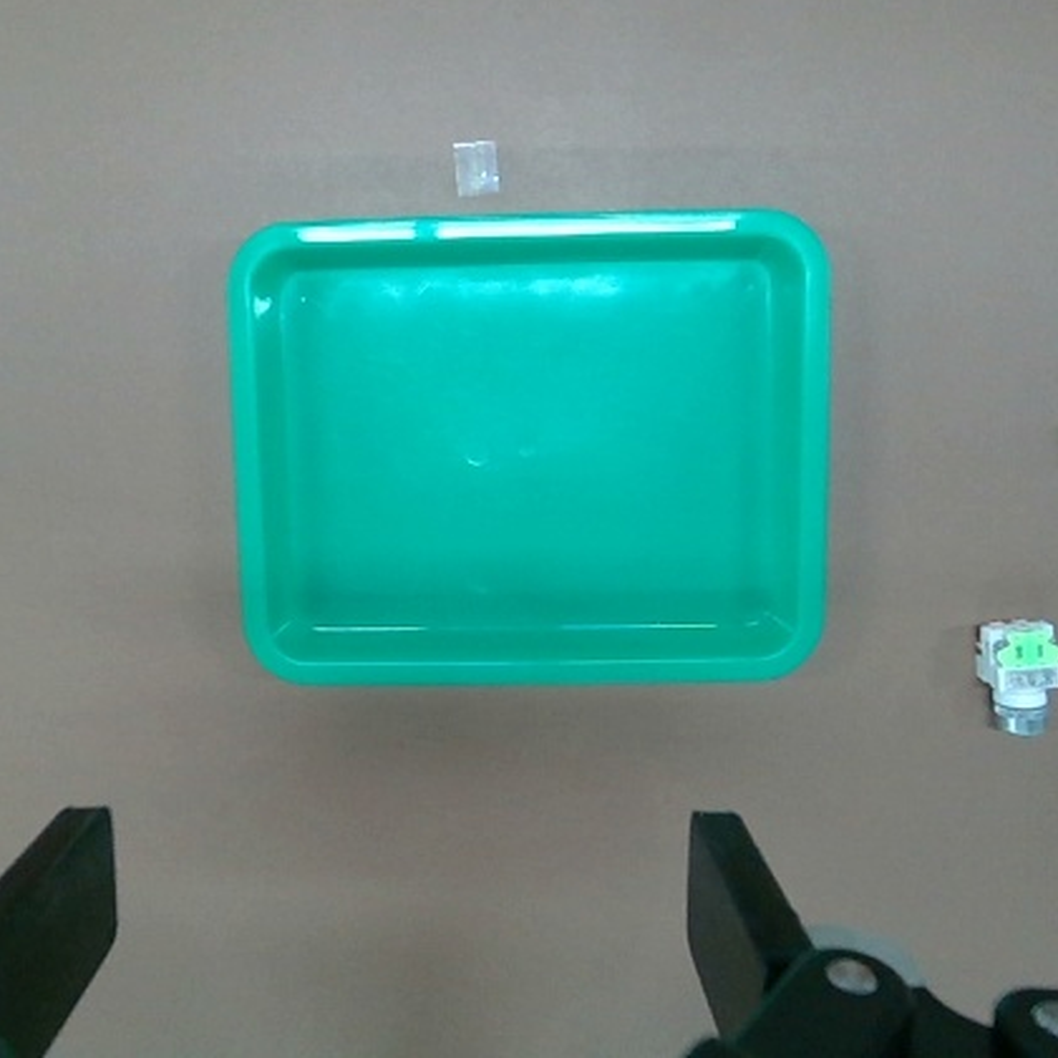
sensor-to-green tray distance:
22.6 in
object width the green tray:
12.9 in
